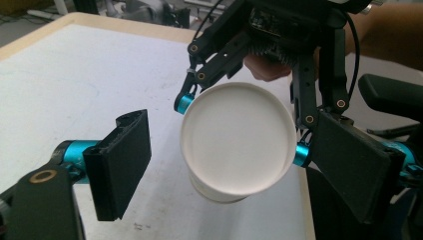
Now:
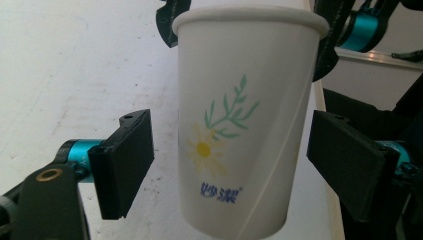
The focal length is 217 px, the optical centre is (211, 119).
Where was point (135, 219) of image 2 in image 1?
out of view
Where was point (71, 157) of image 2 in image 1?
on the gripper
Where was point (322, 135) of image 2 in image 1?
on the gripper
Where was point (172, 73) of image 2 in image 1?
[170, 147]
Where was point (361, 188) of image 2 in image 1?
on the gripper
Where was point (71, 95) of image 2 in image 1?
hidden
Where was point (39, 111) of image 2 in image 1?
hidden
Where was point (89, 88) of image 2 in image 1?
hidden
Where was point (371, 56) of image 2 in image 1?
hidden
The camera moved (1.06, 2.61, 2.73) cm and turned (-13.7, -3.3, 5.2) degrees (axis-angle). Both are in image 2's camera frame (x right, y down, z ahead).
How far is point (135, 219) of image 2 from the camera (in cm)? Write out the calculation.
Match in image 1: out of view, so can't triangulate
Estimated depth ≈ 17.3 cm
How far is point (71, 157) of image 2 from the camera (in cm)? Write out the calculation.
Match in image 1: it moves with the camera, so can't triangulate
Estimated depth ≈ 7.8 cm
